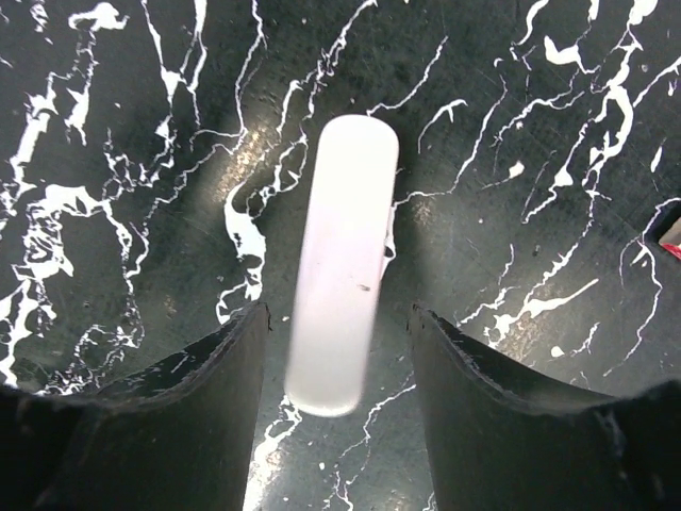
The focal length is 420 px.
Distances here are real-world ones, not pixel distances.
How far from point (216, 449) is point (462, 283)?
136 mm

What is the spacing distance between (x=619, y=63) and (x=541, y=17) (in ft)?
0.124

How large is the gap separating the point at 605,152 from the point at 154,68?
0.634ft

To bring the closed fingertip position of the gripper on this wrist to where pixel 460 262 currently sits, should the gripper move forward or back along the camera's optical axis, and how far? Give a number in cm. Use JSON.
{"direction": "forward", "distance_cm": 4.1}

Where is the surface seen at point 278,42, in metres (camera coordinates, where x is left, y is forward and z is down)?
(0.027, 0.167, -0.088)

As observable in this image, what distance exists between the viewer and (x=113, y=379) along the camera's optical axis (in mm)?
209

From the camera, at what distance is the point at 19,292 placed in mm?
198

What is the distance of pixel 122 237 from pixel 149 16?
0.309 ft

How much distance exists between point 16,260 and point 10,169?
4.2 centimetres

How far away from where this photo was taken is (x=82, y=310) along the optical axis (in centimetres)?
20.0

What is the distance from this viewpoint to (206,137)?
0.584 feet

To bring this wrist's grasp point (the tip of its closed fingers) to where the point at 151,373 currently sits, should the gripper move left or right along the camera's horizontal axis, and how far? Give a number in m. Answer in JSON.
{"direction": "left", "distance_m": 0.038}

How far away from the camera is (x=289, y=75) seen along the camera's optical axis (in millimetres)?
171

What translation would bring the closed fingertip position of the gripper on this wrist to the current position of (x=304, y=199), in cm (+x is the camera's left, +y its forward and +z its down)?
(1.6, 3.5, -4.6)

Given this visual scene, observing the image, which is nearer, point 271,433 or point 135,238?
point 135,238

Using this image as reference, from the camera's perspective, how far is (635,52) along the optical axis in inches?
6.53

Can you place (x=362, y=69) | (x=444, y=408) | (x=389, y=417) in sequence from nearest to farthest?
(x=444, y=408) < (x=362, y=69) < (x=389, y=417)

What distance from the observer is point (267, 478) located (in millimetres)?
223

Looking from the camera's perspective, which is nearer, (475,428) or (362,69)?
(475,428)

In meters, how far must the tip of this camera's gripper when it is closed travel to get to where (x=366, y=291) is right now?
0.014

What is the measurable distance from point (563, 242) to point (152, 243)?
7.35 inches

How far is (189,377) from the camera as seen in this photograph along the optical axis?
0.082 meters

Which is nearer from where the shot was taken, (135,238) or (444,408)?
(444,408)

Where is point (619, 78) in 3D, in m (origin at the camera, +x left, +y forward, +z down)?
(-0.113, 0.168, -0.074)

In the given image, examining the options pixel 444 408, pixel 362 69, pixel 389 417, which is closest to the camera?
pixel 444 408

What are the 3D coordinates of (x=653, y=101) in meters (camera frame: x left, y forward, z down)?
(-0.128, 0.171, -0.066)

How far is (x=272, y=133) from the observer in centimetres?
17.7
